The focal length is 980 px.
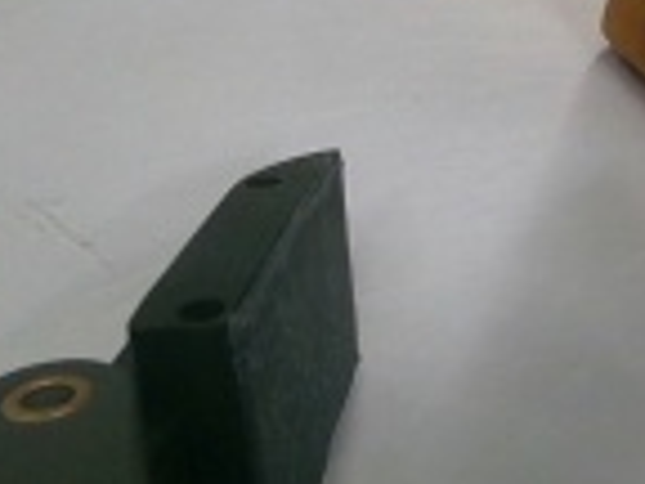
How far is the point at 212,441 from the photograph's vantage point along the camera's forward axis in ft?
0.24

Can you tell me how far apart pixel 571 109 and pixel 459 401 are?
4.6cm

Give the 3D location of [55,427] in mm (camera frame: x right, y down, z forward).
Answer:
(-17, 12, 68)

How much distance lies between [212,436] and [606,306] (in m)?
0.06

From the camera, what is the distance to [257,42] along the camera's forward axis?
0.13 meters

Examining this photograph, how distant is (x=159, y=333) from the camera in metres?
0.07

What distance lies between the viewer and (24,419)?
0.230 feet

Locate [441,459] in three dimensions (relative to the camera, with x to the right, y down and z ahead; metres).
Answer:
(0.013, 0.024, 0.107)

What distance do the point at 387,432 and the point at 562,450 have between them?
0.02 meters

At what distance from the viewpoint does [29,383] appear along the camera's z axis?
0.240 ft

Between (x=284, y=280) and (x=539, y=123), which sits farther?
(x=539, y=123)

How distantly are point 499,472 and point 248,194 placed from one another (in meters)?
0.04

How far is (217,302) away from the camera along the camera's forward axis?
7.4 cm

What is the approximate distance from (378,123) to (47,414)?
0.07 meters

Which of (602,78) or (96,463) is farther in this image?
(602,78)

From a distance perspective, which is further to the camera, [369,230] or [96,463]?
[369,230]

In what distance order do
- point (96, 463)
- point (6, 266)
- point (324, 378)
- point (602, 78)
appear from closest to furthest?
point (96, 463), point (324, 378), point (6, 266), point (602, 78)

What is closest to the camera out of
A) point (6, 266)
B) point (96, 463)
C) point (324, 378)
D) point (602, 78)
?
point (96, 463)

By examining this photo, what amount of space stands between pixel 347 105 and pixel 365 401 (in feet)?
0.13

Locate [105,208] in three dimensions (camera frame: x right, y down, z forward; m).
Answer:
(-0.024, -0.004, 0.118)

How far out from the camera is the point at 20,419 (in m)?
0.07

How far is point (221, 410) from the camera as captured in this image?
0.07 metres

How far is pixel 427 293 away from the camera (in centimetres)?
11.6
